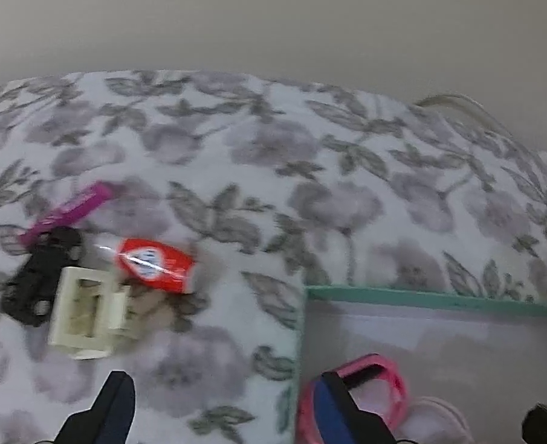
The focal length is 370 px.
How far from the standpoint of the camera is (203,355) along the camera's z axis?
20.6 cm

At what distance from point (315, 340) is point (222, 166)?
153mm

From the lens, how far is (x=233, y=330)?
0.709ft

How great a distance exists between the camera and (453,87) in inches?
14.57

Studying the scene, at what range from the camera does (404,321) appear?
0.22 m

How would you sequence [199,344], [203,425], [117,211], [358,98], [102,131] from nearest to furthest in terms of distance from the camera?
[203,425] → [199,344] → [117,211] → [102,131] → [358,98]

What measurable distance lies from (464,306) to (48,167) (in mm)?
346

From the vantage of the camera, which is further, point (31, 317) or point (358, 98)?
point (358, 98)

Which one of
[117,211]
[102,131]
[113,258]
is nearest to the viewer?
[113,258]

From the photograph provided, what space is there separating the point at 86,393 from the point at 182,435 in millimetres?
65

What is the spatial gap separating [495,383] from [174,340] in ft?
0.72

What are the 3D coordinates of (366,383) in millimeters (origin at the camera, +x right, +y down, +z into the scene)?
(58, 93, 200)

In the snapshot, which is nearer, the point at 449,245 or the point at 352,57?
the point at 449,245

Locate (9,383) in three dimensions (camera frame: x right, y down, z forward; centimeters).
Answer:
(-16.9, 10.0, 17.8)

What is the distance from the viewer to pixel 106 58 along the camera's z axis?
14.84 inches

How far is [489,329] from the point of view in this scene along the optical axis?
0.23m

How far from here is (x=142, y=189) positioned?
271mm

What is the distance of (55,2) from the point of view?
31.7cm

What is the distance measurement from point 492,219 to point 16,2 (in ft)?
1.81

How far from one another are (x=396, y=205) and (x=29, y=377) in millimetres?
291

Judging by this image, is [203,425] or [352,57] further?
[352,57]

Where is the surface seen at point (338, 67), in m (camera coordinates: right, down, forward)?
(0.074, -0.170, 0.377)

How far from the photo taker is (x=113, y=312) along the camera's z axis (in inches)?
7.59
